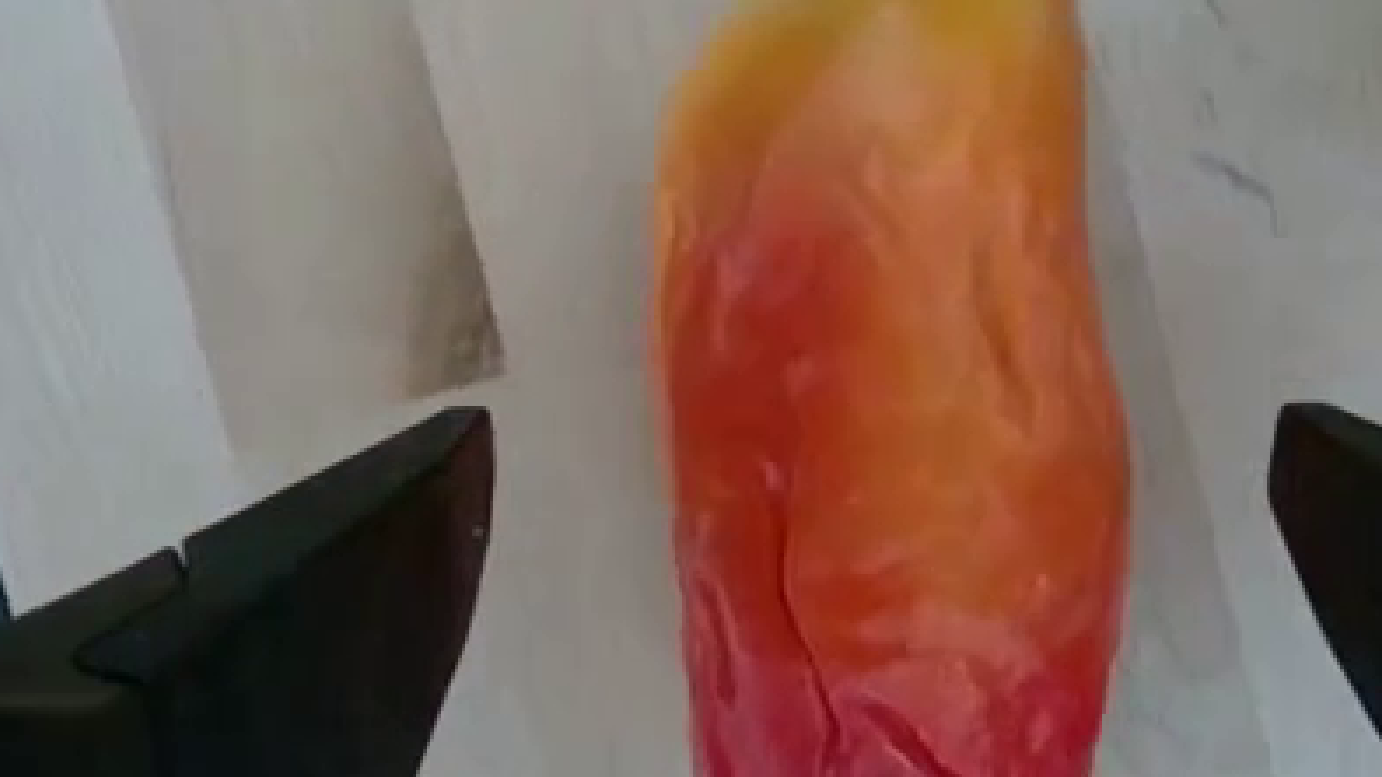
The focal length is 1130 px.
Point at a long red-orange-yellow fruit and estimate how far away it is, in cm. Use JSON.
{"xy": [893, 421], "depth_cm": 11.3}
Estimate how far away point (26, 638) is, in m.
0.062
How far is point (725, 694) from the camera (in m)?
0.119
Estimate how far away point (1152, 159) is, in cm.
15.7
